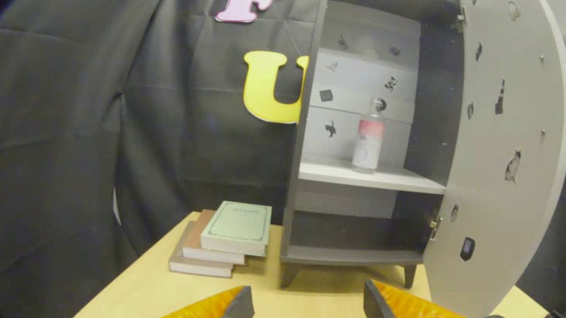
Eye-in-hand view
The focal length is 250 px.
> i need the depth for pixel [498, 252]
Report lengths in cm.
27.6
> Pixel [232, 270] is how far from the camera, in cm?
64.8
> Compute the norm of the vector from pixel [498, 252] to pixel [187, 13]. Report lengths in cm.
150.5
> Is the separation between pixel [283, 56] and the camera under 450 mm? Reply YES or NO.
NO.
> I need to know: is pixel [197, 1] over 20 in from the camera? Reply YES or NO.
YES.
